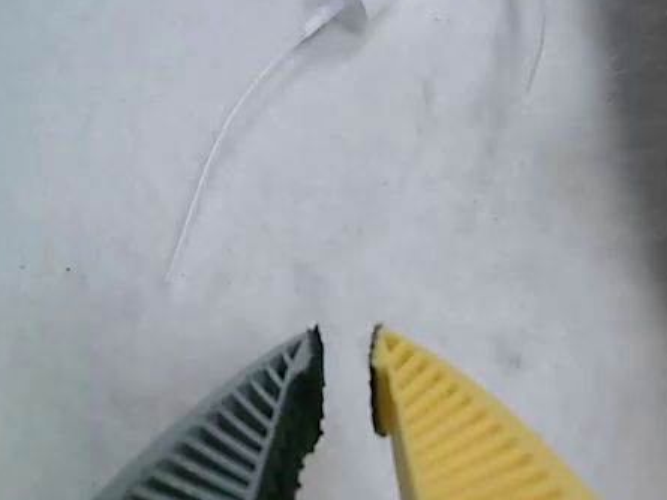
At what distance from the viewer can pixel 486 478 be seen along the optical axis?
9.8 centimetres

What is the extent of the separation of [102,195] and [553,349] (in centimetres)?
15.4

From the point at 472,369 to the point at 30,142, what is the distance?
0.179 m

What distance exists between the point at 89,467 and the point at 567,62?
0.605ft

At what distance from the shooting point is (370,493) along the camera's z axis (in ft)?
0.561

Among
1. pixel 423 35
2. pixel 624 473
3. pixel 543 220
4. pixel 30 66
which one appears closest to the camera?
pixel 624 473

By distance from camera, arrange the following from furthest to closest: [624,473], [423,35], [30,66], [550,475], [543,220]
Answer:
[30,66] → [423,35] → [543,220] → [624,473] → [550,475]

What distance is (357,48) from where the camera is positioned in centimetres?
23.1

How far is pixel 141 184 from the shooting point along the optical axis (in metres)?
0.230

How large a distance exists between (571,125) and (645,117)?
21 millimetres

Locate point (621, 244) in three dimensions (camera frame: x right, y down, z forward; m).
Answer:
(0.078, -0.001, 0.179)

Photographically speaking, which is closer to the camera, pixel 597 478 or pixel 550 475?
pixel 550 475

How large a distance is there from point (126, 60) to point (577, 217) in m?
0.174

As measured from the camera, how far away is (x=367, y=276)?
7.68 inches

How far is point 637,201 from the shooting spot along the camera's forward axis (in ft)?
0.601

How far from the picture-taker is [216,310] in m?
0.203

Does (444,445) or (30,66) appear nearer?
(444,445)

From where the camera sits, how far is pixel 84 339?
21.1 cm

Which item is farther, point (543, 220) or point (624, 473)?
point (543, 220)

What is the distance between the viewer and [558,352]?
0.565 feet

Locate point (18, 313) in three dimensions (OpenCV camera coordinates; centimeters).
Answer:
(-9.9, 2.0, 22.1)

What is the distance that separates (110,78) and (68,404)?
121 millimetres

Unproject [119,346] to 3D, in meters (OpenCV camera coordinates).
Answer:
(-0.064, 0.029, 0.207)
